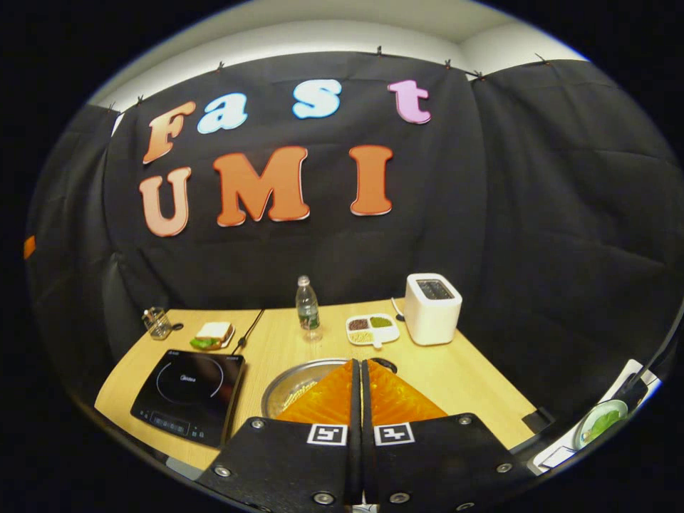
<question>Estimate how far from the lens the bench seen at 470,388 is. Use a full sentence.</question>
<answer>The depth of the bench seen at 470,388 is 14.5 inches.</answer>
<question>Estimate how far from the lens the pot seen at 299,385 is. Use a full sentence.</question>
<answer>The depth of the pot seen at 299,385 is 17.0 inches.</answer>
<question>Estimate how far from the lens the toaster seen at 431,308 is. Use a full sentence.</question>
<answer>The depth of the toaster seen at 431,308 is 20.7 inches.</answer>
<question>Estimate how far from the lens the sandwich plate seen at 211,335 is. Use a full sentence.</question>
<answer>The depth of the sandwich plate seen at 211,335 is 22.7 inches.</answer>
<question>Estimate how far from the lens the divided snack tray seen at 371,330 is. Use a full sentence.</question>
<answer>The depth of the divided snack tray seen at 371,330 is 25.4 inches.</answer>
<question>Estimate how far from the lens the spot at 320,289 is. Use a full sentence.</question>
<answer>The depth of the spot at 320,289 is 35.9 inches.</answer>
